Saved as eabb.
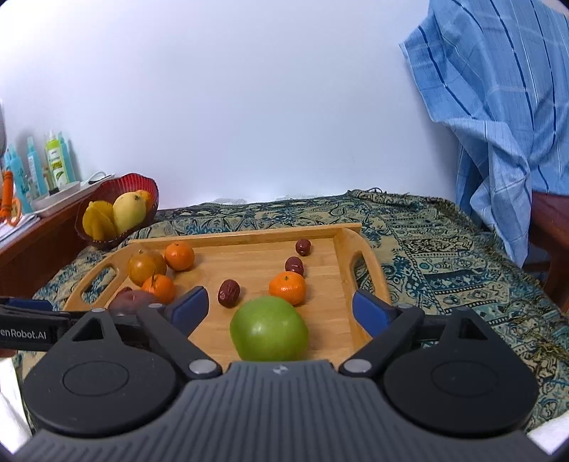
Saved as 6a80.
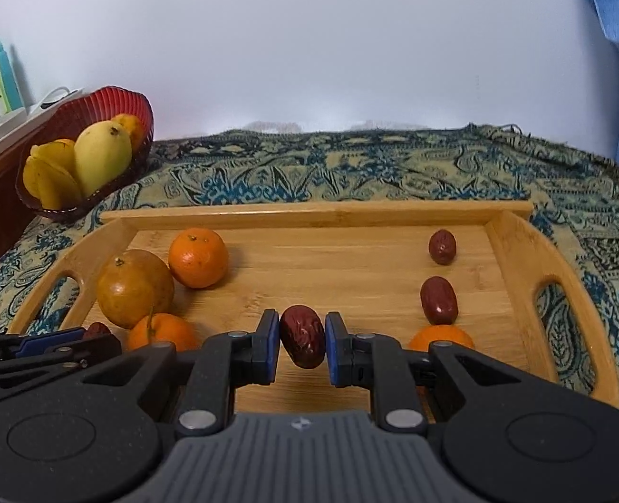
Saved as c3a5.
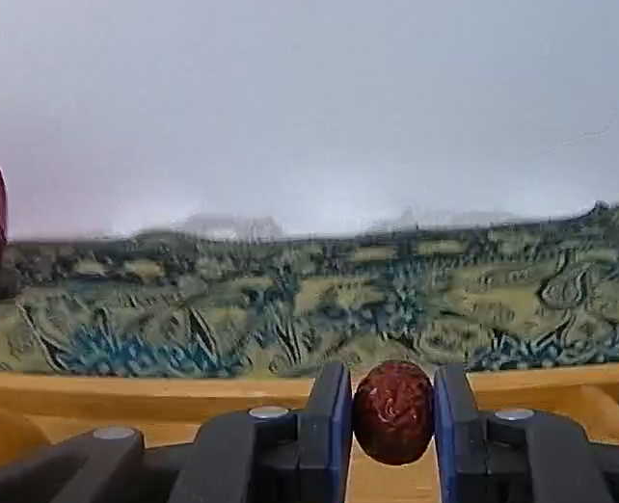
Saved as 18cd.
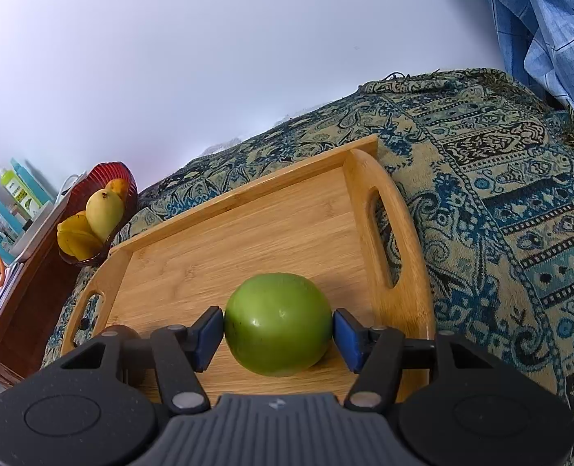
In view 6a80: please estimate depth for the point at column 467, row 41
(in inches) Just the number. 16.6
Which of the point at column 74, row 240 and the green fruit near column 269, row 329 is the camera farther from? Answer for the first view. point at column 74, row 240
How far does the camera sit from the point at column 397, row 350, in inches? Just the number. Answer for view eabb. 2.5
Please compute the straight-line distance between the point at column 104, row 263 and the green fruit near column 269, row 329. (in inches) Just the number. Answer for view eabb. 11.5
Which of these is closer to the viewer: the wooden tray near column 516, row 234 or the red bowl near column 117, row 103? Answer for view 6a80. wooden tray
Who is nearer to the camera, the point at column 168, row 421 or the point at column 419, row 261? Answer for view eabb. point at column 168, row 421
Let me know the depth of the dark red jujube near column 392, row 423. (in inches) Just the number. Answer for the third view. 4.9
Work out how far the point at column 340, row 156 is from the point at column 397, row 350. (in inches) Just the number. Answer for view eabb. 24.6
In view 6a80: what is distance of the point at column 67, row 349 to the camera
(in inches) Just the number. 5.5
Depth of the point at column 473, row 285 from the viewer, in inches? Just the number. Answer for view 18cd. 6.4
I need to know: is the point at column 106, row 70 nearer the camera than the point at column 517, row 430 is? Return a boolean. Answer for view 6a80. false
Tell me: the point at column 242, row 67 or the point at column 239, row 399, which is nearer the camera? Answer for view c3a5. point at column 239, row 399
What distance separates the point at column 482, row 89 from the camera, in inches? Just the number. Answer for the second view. 18.3
